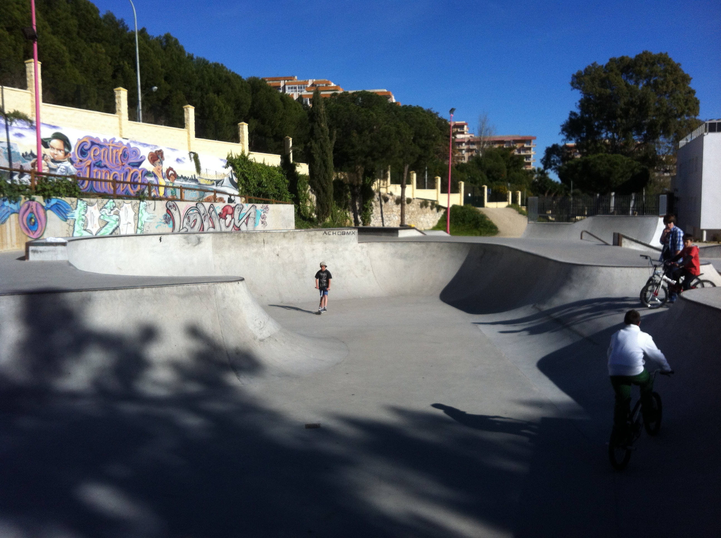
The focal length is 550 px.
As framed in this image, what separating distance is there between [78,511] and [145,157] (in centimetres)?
2246

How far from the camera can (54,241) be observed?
37.3ft

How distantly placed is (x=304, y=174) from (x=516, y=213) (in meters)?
29.0

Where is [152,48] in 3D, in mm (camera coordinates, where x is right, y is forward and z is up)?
(-12658, 33125, 13384)

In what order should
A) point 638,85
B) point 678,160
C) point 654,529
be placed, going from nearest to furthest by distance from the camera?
point 654,529 < point 678,160 < point 638,85

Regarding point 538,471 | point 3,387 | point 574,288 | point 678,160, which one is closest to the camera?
point 538,471

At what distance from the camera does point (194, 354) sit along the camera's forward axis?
7293 millimetres

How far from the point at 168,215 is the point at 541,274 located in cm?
1325

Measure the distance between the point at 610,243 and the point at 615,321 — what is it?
16.7m

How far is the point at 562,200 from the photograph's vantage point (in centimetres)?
3184

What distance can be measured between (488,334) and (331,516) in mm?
7275

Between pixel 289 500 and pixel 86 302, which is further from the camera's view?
pixel 86 302

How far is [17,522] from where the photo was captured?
3855mm

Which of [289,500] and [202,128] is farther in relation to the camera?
[202,128]

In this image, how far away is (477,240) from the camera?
20469 mm

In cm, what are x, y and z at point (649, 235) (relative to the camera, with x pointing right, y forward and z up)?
(1351, 2553, 157)

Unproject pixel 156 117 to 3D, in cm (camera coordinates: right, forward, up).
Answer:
(-1054, 2814, 783)

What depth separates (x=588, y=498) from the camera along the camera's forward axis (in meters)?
4.34

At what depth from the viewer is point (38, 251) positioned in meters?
11.2

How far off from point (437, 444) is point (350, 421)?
111cm

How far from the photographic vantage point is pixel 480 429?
5.91m

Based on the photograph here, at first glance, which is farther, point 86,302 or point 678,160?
point 678,160

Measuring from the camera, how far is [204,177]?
27.7 meters
